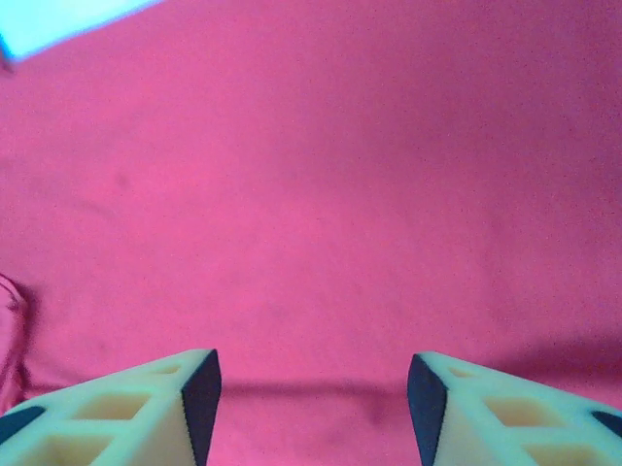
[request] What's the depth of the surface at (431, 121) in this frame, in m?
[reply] 0.160
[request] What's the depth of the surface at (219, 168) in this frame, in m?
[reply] 0.206
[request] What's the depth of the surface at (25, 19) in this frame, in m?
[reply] 0.272
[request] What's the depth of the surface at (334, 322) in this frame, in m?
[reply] 0.181
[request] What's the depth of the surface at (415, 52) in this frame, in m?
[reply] 0.162
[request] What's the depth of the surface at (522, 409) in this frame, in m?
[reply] 0.071
